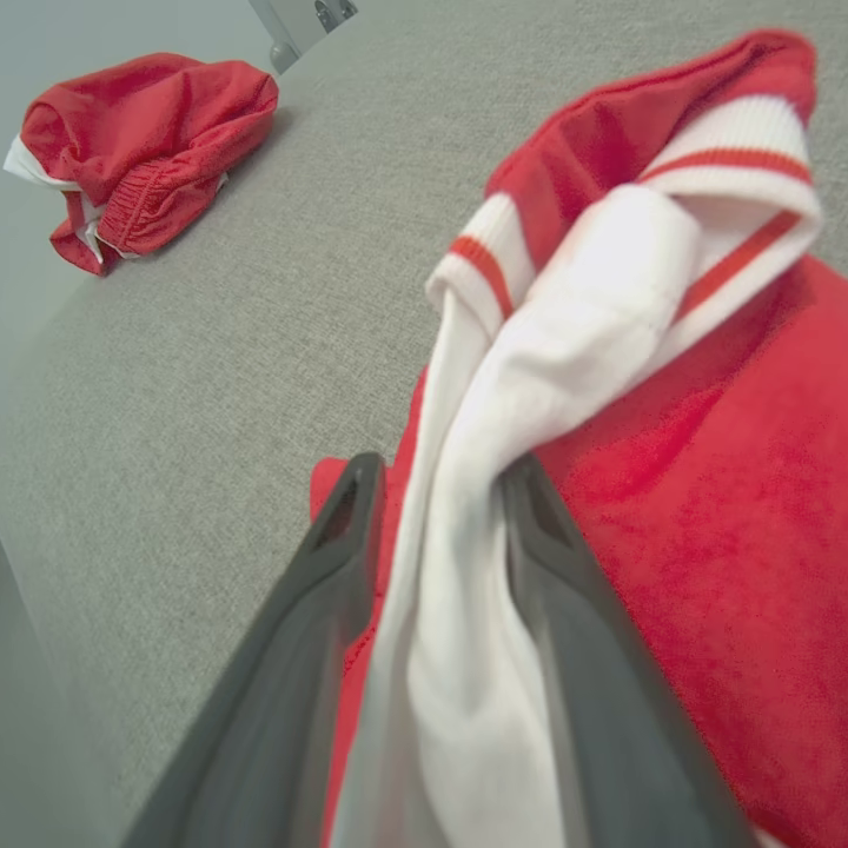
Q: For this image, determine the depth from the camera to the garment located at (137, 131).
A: 0.312 m
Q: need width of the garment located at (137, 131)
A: 0.128 m
